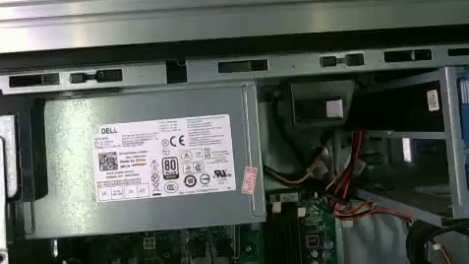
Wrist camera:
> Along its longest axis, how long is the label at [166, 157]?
Estimated 77 mm.
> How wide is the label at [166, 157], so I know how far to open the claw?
Around 42 mm across.
